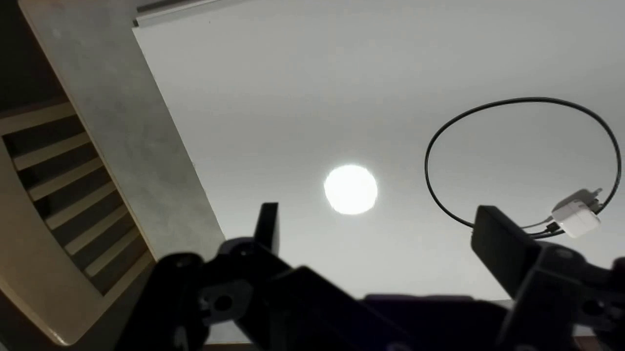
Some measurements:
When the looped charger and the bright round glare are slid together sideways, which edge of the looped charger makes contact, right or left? left
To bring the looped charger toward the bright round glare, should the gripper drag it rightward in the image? no
